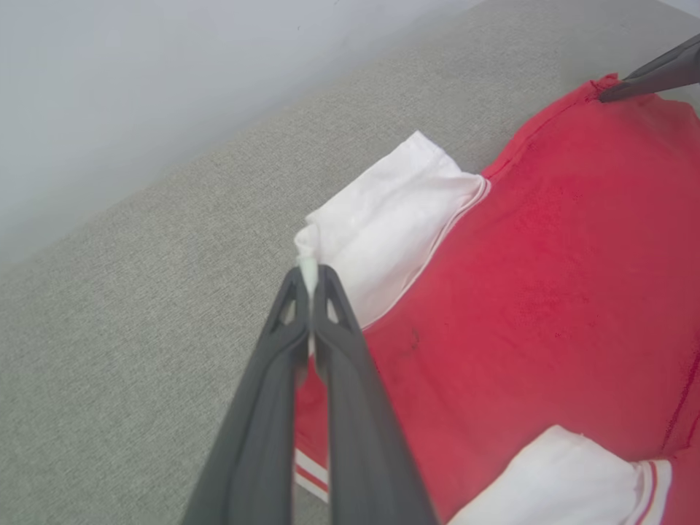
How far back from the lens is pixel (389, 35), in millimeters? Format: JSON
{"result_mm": 597}
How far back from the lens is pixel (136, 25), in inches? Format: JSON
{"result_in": 13.7}
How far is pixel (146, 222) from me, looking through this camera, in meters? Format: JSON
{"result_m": 0.296}
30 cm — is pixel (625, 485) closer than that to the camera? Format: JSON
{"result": true}
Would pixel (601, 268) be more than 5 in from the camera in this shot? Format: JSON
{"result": true}
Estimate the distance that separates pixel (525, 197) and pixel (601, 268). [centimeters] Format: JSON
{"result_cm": 7.4}
